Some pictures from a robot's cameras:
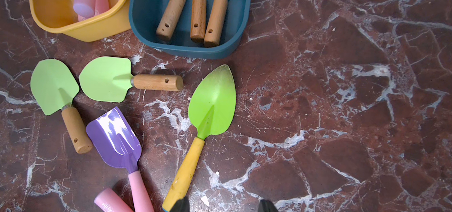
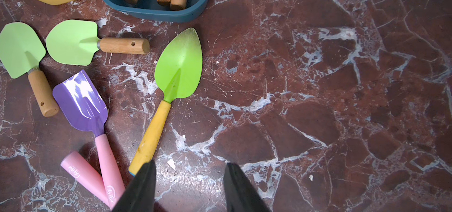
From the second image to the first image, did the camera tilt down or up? up
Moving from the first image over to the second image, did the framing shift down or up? down
